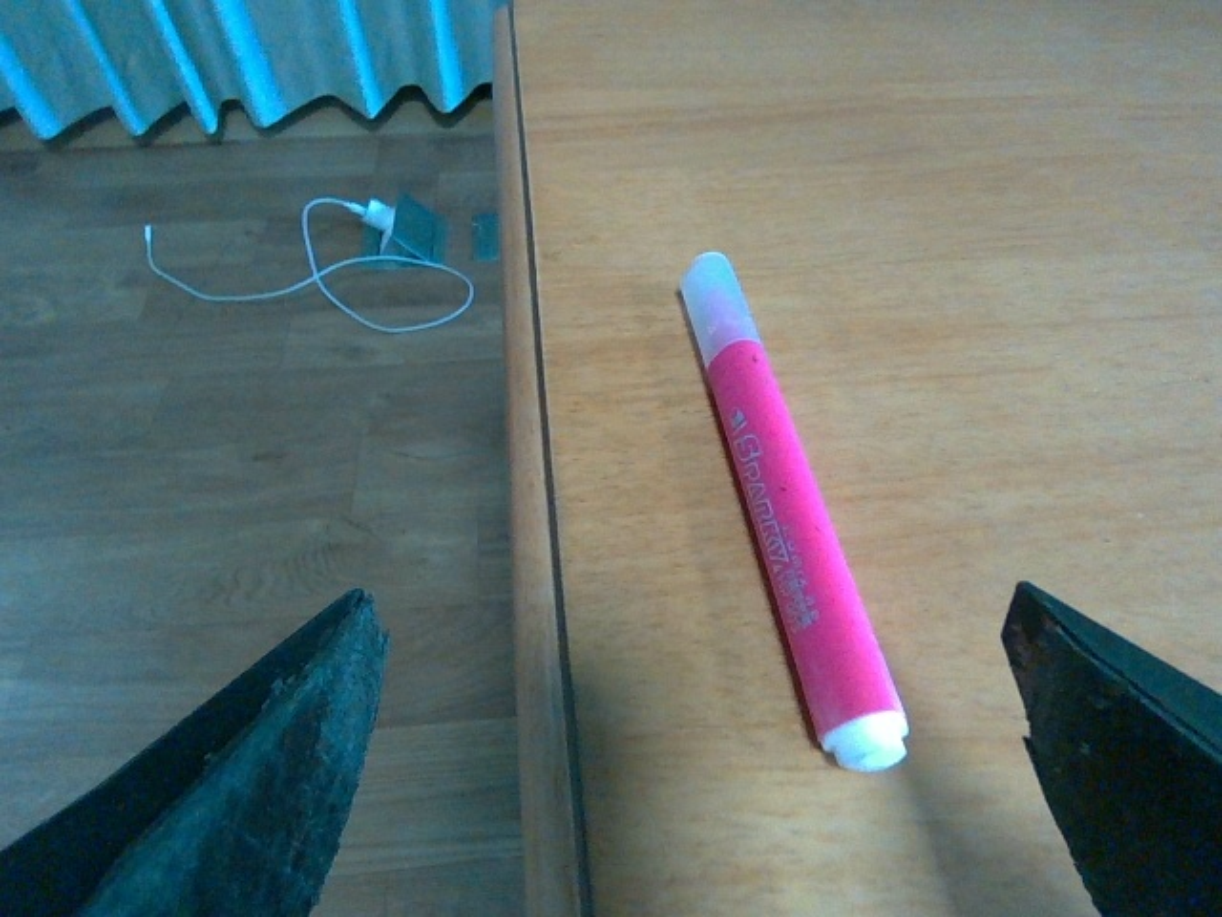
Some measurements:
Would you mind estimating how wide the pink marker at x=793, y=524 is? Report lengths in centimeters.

approx. 1.6 centimeters

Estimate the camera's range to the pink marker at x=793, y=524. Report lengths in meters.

approx. 0.157 meters

